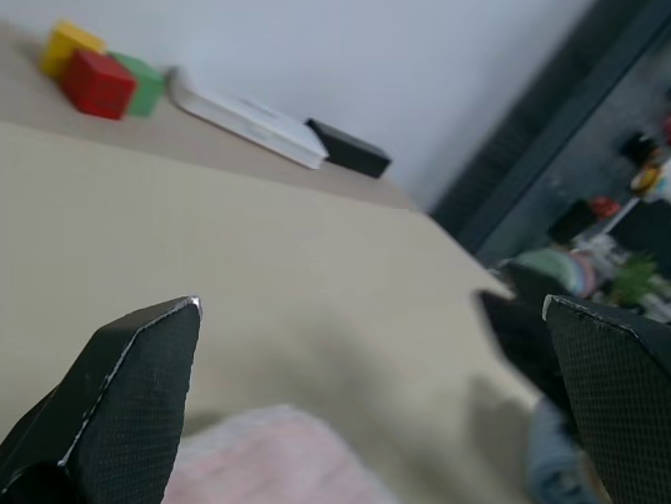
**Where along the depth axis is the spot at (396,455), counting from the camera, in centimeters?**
approximately 28 centimeters

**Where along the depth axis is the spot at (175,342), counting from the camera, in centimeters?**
approximately 9 centimeters

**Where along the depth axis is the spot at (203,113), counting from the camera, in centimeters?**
approximately 55 centimeters

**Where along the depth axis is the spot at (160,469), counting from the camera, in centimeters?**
approximately 8 centimeters

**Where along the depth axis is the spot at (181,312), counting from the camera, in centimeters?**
approximately 9 centimeters

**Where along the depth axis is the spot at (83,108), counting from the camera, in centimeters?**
approximately 40 centimeters

